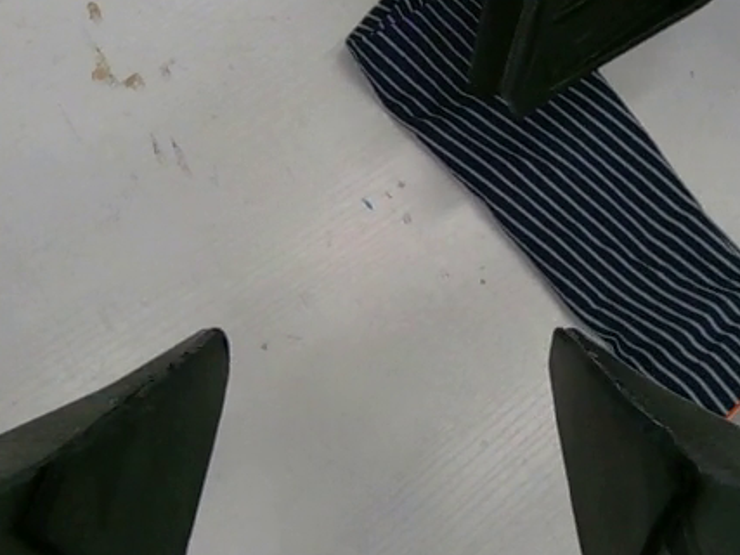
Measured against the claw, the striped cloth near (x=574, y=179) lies right.
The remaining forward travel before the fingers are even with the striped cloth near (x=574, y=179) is 6.0 inches.
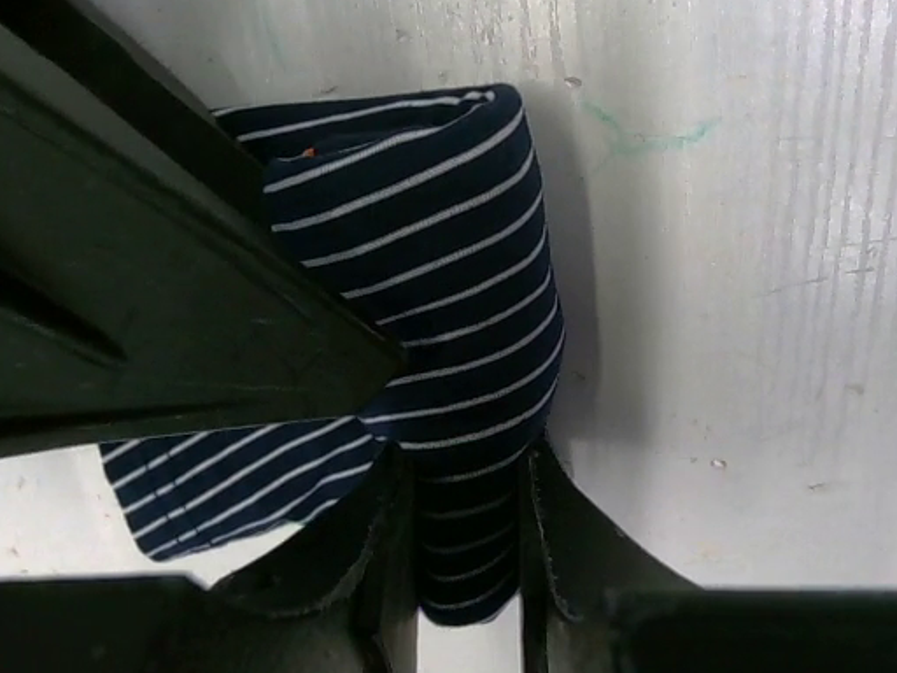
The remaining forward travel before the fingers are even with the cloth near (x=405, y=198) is 0.3 inches.
